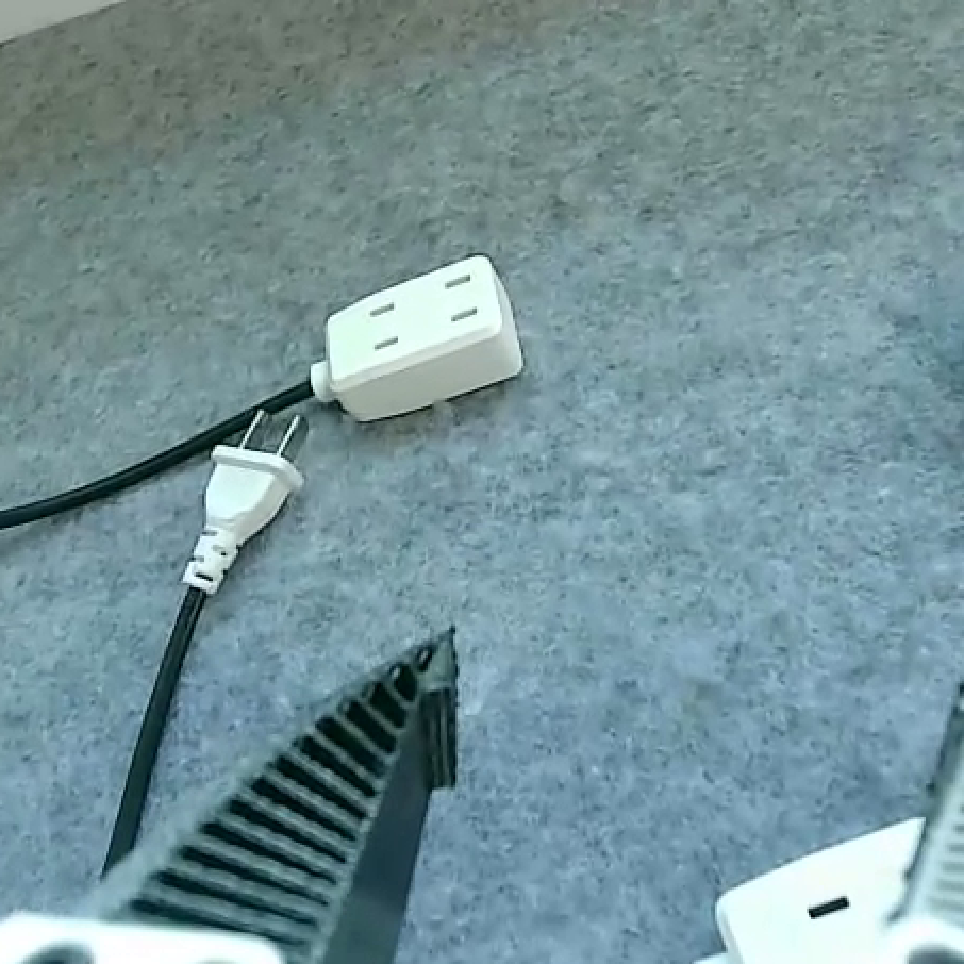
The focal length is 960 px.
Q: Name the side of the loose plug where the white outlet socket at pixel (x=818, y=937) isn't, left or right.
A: left
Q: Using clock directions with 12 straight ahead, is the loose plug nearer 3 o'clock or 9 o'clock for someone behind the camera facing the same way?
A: 9 o'clock
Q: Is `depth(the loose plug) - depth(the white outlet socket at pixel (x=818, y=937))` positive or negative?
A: positive
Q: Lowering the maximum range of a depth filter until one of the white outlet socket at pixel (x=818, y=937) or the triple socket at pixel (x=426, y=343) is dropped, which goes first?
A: the triple socket
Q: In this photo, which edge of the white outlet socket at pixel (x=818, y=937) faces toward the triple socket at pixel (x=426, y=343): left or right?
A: left
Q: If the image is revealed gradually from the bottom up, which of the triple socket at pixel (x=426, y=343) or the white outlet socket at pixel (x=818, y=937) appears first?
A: the white outlet socket
